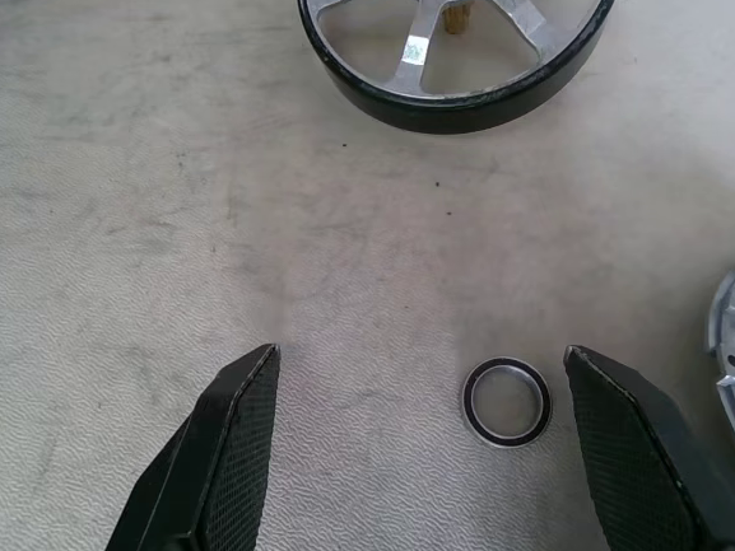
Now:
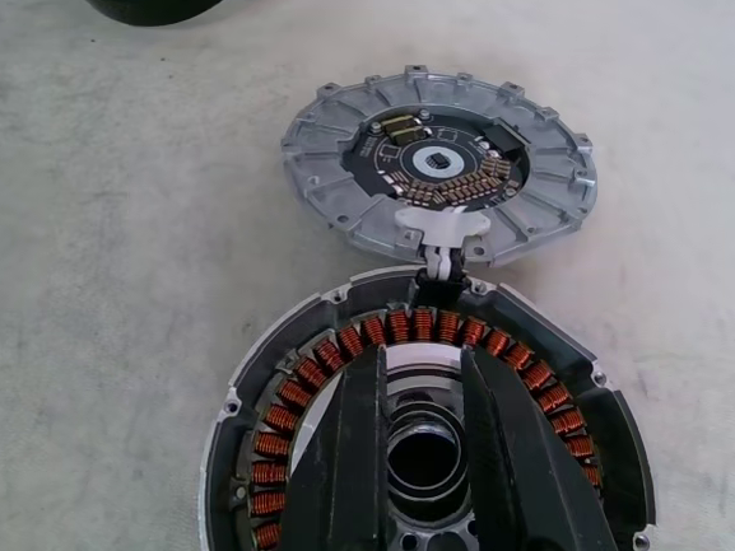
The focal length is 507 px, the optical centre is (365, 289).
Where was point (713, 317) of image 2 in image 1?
out of view
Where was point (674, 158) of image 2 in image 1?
out of view
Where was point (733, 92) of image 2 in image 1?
out of view
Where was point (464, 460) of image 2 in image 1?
on the gripper
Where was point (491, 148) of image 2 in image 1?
out of view
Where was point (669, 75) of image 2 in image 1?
out of view
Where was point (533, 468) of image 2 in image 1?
on the gripper
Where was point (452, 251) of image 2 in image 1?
out of view
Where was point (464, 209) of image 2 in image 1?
out of view
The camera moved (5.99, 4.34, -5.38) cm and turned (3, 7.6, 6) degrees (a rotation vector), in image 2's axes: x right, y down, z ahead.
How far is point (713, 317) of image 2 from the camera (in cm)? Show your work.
Same point in image 1: out of view, so can't triangulate
Estimated depth ≈ 15.1 cm
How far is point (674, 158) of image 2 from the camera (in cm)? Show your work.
Same point in image 1: out of view, so can't triangulate
Estimated depth ≈ 17.5 cm
